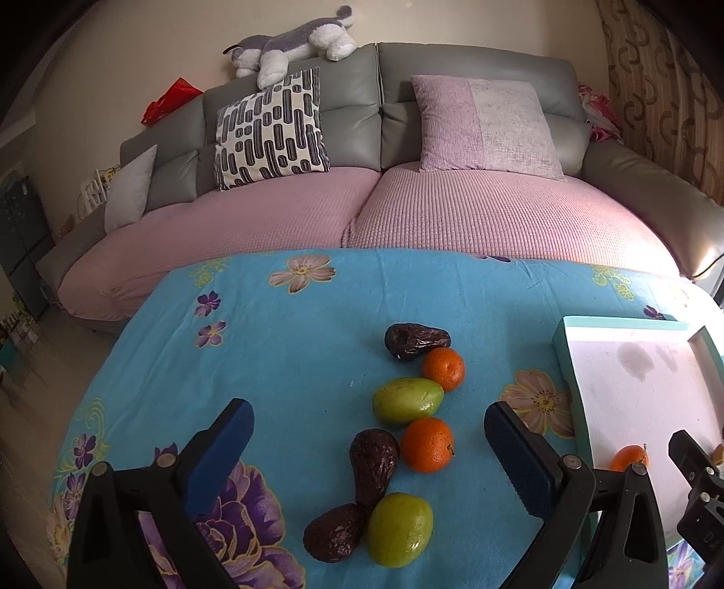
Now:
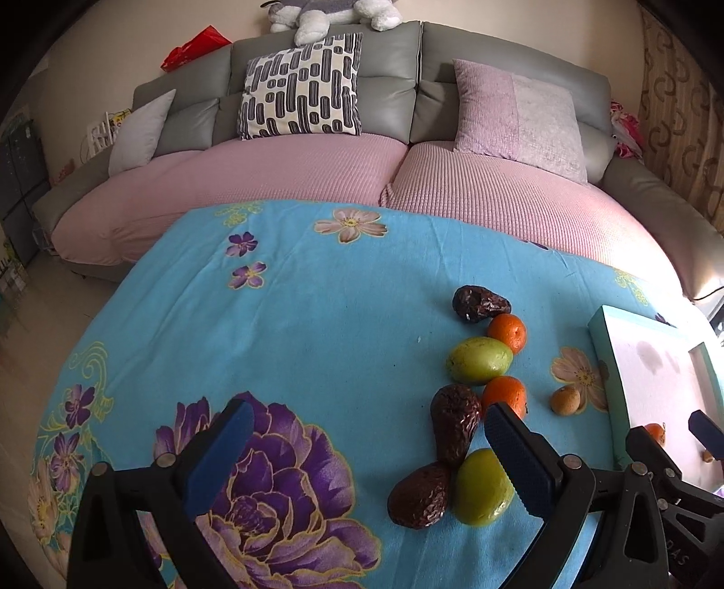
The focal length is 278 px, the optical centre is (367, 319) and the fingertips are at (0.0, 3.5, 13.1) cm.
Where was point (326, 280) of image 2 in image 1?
[273, 332]
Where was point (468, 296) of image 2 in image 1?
[395, 335]
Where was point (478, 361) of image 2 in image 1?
[395, 405]
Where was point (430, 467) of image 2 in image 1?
[342, 508]
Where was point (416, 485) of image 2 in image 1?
[326, 525]
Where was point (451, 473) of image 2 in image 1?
[366, 513]
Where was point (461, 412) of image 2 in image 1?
[370, 457]
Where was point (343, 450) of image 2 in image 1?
[275, 488]
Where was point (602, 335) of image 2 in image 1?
[564, 352]
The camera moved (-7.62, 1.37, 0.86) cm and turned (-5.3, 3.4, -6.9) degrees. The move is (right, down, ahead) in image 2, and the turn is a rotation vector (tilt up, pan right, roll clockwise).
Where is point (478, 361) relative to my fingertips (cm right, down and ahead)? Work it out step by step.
Same point in image 1: (395, 405)
Lens distortion: small
Corrected for the turn = (395, 405) rotated by (5.3, -3.4, 6.9) degrees = (369, 379)
Parallax in x = 369 - 478 = -109 px
Pixels from centre = 369 - 367 = 2 px
Depth = (focal length × move right - pixels from centre × move ahead) / parallax = (278 × (-7.62) - 2 × 0.86) / (-109) = (-2118.36 - 1.72) / (-109) = -2120.08 / (-109) = 19.5 cm
Right of the camera ≈ 8.3 cm
Down from the camera ≈ 3.1 cm
Offset = (right, down, depth) - fingertips = (8.3, 3.1, 19.5) - (0.0, 3.5, 13.1) = (8.3, -0.4, 6.4) cm
Is that point where the fingertips would close? no
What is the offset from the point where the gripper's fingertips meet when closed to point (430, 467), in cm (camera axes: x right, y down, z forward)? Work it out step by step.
Same point in image 1: (342, 508)
Lens distortion: too large to triangulate
Depth by eye ≈ 14.6 cm
Right of the camera ≈ 3.8 cm
Down from the camera ≈ 8.8 cm
Offset = (right, down, depth) - fingertips = (3.8, 8.8, 14.6) - (0.0, 3.5, 13.1) = (3.8, 5.3, 1.5) cm
Is that point where the fingertips would close? no
